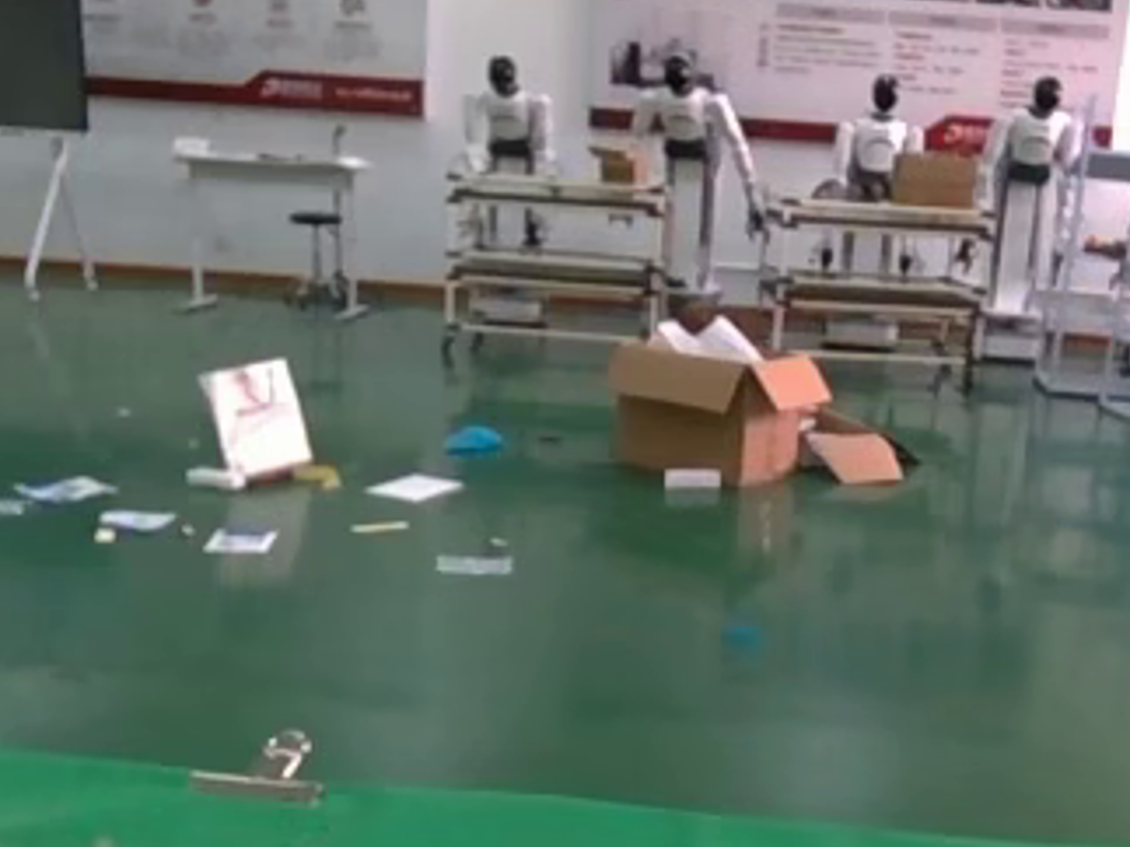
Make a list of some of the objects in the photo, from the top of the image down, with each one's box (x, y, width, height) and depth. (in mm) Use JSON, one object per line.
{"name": "white humanoid robot", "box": [633, 56, 133, 238], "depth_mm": 6977}
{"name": "white humanoid robot", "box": [462, 56, 94, 196], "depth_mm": 7023}
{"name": "white humanoid robot", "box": [822, 74, 102, 199], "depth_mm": 6857}
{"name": "white humanoid robot", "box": [980, 77, 101, 241], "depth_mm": 6836}
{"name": "white desk", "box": [175, 140, 196, 178], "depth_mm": 7140}
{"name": "brown cardboard box", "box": [892, 154, 88, 56], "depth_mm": 6825}
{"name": "black stool", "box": [290, 210, 60, 102], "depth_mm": 7283}
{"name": "brown cardboard box", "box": [609, 343, 220, 143], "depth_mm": 4521}

